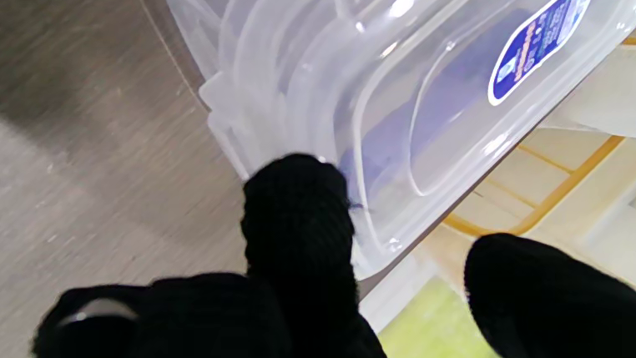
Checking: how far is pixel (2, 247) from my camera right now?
roughly 15.1 cm

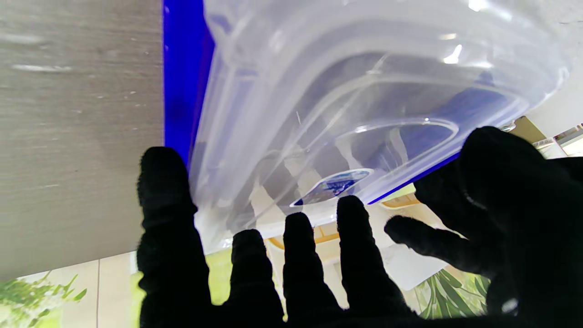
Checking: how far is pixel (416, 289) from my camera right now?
roughly 49.7 cm

